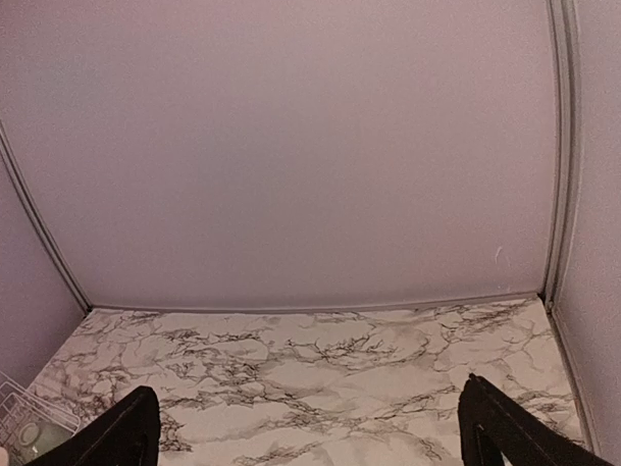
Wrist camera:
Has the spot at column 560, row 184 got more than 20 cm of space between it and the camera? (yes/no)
yes

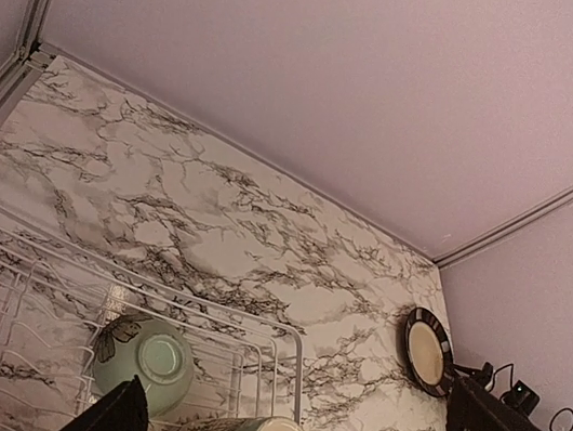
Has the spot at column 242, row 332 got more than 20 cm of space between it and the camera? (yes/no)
yes

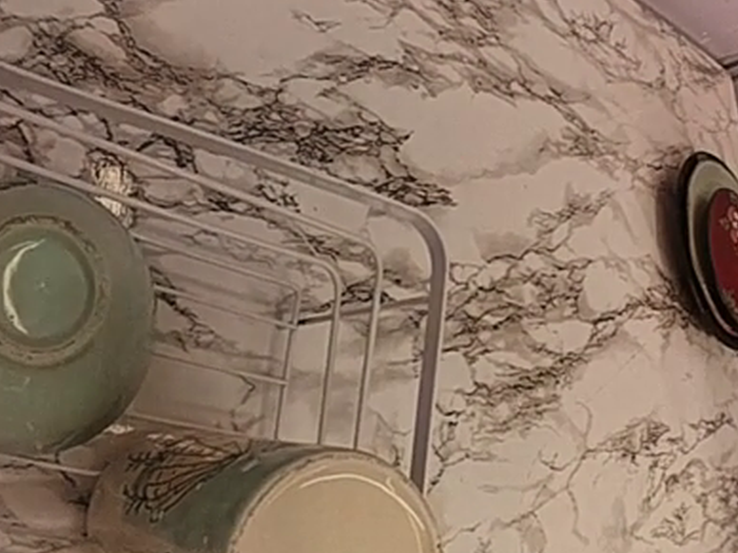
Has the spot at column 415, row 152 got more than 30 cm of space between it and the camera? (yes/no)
yes

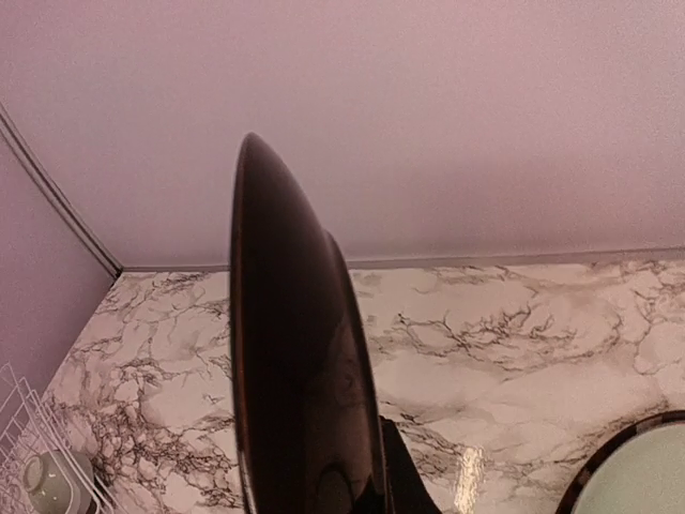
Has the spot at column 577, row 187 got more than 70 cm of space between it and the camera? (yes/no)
no

